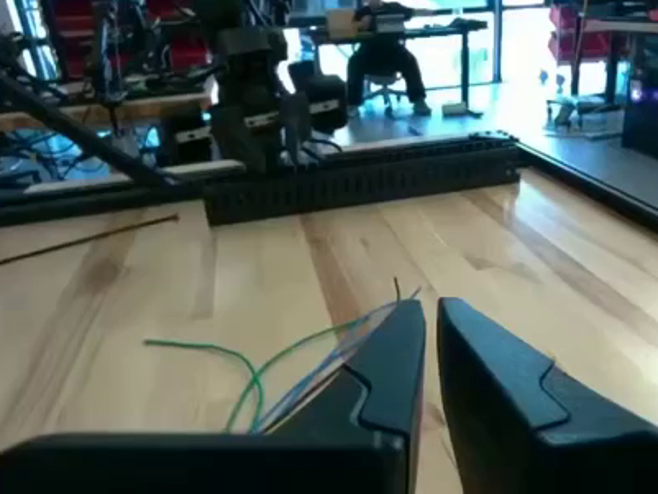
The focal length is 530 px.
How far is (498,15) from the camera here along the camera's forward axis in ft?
12.782

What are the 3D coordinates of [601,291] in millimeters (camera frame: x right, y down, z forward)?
(249, 41, 460)

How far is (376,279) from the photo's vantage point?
541 millimetres

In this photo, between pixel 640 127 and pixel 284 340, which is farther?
pixel 640 127

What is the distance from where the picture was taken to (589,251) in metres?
0.530

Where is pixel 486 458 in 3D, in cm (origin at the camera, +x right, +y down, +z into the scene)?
(2.2, 2.9, 7.2)

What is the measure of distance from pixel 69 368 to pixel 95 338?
0.145 feet

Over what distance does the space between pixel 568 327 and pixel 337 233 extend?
1.031 feet

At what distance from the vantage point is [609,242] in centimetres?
54.1

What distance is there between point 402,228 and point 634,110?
3.232m

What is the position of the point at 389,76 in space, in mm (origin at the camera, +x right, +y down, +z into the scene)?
(431, -1199, 3697)

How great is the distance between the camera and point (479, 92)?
414.3 centimetres

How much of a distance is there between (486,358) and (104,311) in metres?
0.542

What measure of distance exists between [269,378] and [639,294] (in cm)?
32.6

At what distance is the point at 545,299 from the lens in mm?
461

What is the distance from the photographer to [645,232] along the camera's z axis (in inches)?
21.45

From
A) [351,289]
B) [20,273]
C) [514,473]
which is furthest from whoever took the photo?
[20,273]

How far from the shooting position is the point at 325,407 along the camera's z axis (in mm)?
64

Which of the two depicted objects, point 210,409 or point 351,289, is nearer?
point 210,409

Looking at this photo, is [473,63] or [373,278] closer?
[373,278]

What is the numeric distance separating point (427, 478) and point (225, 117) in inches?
16.10

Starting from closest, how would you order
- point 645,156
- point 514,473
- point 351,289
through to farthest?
point 514,473
point 351,289
point 645,156

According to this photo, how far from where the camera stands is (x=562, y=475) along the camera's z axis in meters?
0.049
